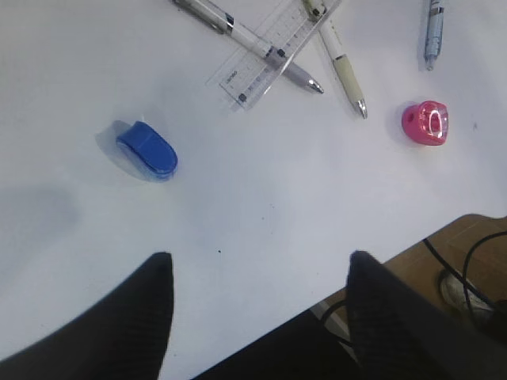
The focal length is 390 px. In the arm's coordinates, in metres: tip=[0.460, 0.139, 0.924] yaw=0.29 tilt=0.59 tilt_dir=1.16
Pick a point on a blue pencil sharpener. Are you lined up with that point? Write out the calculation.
Blue pencil sharpener: at (147, 149)
Going straight down, the gripper lands at: (166, 238)
Offset right in the image ~ -0.019 m
Offset up in the image ~ 0.055 m
Image right, in the arm's axes = (cos(yaw), sin(yaw)) = (cos(0.29), sin(0.29)) = (0.958, 0.286)
Image up, in the arm's axes = (-sin(yaw), cos(yaw)) = (-0.286, 0.958)
Move = offset right * image right + offset up * image up = -0.019 * (0.958, 0.286) + 0.055 * (-0.286, 0.958) = (-0.034, 0.047) m
Target = tip + move = (0.460, 0.139) + (-0.034, 0.047) = (0.426, 0.186) m
Distance to move = sqrt((-0.034)**2 + 0.047**2) = 0.058 m
Lined up (within 0.02 m)? 0.058 >= 0.02, so no
